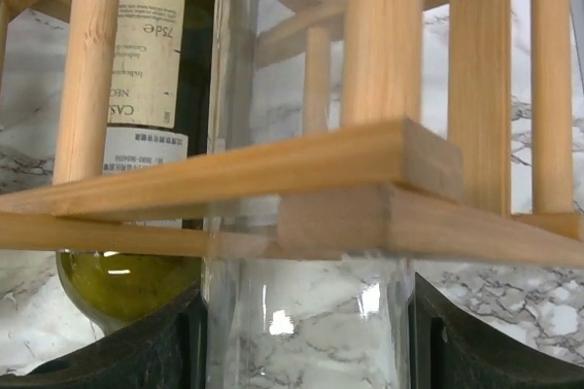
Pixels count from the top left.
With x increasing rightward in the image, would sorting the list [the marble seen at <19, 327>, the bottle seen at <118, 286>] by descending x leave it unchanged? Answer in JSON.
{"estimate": "no"}
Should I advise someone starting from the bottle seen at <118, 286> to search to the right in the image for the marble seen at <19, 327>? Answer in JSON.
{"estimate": "no"}
